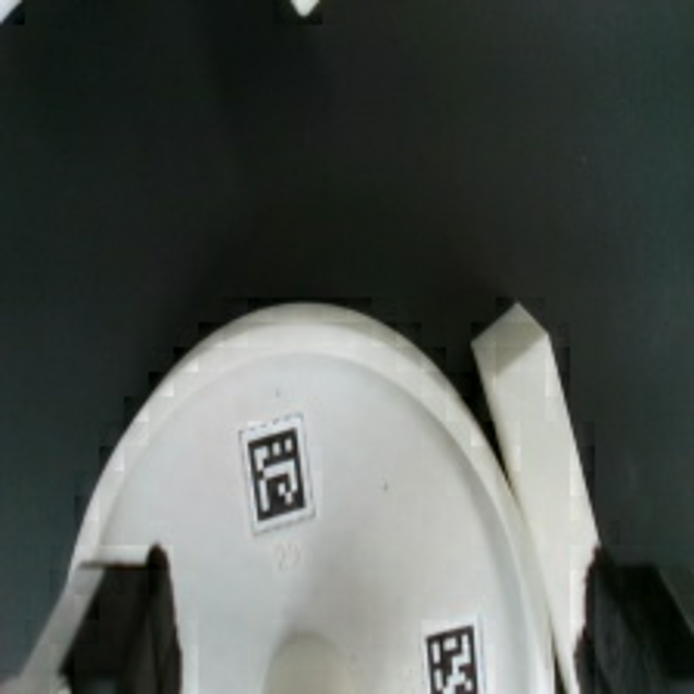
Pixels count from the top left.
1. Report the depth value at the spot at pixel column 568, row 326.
19.9 centimeters.
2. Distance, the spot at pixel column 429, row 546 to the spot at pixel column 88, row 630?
15.3 centimeters.
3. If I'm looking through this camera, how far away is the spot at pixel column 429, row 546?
20.4 centimeters.
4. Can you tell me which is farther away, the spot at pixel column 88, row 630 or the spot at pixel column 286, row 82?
The spot at pixel column 286, row 82.
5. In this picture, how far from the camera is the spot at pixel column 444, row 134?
18.8 centimeters.
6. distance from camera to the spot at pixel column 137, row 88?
18.5 centimeters.
